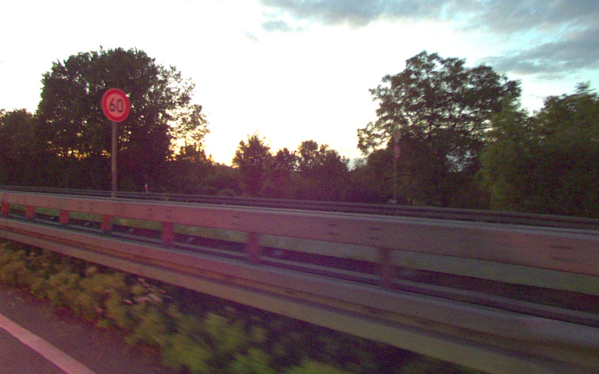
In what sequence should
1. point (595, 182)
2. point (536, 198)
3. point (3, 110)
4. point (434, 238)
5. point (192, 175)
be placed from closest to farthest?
point (434, 238) → point (595, 182) → point (536, 198) → point (192, 175) → point (3, 110)

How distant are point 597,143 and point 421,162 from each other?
1335 centimetres

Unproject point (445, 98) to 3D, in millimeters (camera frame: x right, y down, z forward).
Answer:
(10577, -6341, 31523)

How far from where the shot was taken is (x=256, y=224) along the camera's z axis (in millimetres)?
15267

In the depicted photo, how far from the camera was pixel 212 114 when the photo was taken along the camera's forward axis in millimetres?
33530

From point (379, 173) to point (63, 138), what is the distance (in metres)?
25.4

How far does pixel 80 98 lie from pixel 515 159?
28751mm

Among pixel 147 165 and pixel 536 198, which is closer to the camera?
pixel 536 198

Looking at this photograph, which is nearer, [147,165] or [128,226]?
[128,226]

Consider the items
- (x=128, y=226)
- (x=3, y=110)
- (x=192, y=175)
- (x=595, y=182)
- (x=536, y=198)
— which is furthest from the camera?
(x=3, y=110)

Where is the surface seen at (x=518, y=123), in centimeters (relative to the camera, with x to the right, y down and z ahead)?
(842, -242, 1709)

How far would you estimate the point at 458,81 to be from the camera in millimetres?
31361

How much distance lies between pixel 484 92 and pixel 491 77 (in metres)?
2.33

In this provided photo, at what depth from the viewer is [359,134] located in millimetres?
33241

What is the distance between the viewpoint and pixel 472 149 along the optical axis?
3290cm

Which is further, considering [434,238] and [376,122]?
[376,122]

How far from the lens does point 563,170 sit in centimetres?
1658

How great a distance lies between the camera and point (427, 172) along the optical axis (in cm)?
3103

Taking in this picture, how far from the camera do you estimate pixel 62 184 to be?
37713mm

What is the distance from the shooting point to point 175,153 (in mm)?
30135

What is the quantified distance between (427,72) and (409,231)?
20955mm

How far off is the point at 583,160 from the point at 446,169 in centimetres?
1490

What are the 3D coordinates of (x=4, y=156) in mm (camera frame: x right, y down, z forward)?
(-33725, -3312, 45153)
